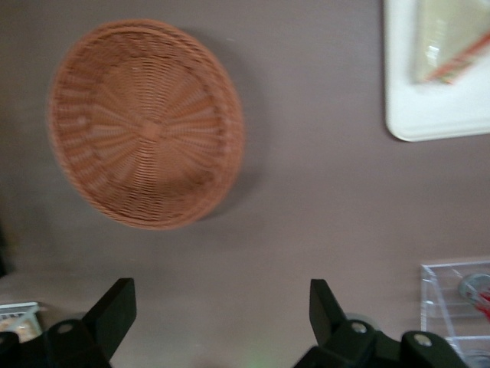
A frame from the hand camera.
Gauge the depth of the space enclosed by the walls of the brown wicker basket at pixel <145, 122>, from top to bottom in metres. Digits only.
0.045
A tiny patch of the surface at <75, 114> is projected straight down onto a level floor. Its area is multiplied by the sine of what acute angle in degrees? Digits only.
39
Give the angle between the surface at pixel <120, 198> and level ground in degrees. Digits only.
56
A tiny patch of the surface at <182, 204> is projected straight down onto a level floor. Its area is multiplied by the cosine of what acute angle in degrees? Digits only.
56
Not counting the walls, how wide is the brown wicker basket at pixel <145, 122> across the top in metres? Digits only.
0.274
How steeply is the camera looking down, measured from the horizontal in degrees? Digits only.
73
